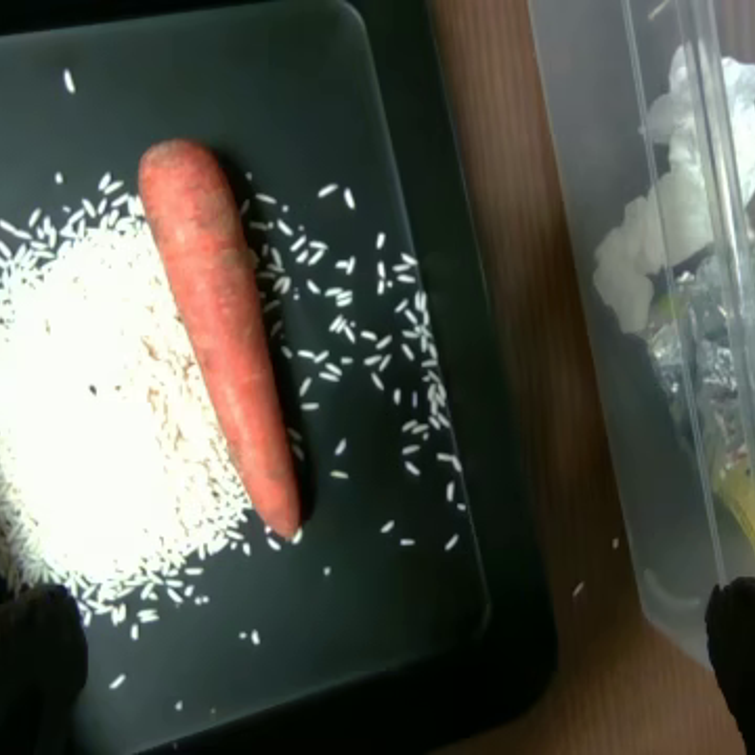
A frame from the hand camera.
Give the true size of the carrot along its longest axis.

approximately 13.6cm

Teleop here, how wide is the carrot so I can set the jaws?

approximately 2.3cm

Is the black tray nearer to the camera than the carrot, or the other way round?

the carrot

Calculate the distance from the black tray @ (401, 659) to the carrot @ (183, 185).

approximately 19.2cm

